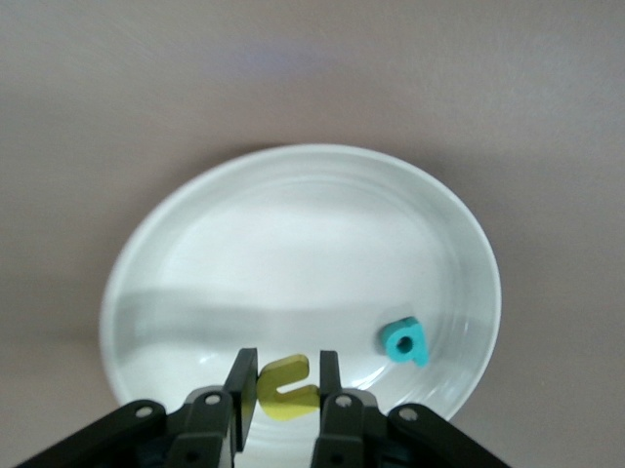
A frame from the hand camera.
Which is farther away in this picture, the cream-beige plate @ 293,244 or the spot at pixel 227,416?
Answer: The cream-beige plate @ 293,244 is further.
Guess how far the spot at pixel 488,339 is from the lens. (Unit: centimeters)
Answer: It's 20.5 centimeters away.
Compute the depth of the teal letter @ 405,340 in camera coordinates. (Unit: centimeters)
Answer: 22.0 centimeters.
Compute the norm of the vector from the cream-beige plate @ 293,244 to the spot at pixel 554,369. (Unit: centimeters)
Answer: It comes to 20.0 centimeters.
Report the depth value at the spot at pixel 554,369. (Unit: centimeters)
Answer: Somewhere near 25.1 centimeters.
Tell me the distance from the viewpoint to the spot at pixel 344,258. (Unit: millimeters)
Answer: Close to 201 millimeters.
